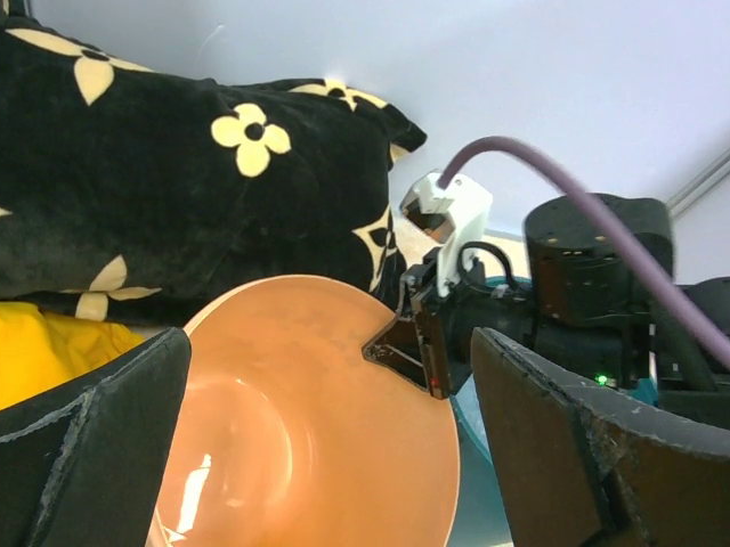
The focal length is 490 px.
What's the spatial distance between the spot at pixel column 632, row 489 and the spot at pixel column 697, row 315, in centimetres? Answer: 21.4 centimetres
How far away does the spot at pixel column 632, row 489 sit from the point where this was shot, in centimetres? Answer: 7.3 centimetres
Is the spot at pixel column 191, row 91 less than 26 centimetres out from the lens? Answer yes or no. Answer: No
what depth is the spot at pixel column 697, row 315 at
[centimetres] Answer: 24.8 centimetres
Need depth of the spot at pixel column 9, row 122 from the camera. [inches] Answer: 18.0 inches
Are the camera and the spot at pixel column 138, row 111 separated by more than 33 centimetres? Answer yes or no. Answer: Yes
